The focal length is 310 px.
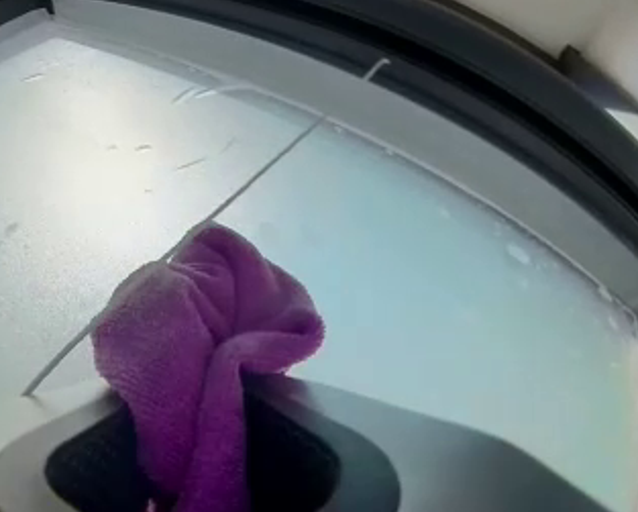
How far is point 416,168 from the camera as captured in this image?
26.4cm

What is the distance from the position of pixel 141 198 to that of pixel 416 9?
0.223m

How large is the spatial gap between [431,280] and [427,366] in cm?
5.5

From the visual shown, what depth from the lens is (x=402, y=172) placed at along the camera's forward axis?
0.254 m

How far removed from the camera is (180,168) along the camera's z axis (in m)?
0.180

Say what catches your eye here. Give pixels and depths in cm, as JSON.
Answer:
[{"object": "cloth", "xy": [204, 372], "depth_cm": 8.5}]

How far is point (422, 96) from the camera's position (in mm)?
188

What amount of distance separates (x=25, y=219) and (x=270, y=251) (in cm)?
14.8

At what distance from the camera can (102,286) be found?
0.126 metres

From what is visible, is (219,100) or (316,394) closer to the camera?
(316,394)

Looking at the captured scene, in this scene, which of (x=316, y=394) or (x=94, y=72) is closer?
(x=316, y=394)

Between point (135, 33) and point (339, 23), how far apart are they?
0.215 meters

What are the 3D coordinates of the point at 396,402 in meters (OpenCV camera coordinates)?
(0.041, 0.072, 0.156)

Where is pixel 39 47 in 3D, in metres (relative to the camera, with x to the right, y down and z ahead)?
(-0.287, -0.232, 0.195)

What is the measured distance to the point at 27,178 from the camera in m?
0.132

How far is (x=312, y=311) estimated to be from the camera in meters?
0.112

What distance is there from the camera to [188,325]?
0.284 ft

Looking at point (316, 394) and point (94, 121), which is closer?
point (316, 394)
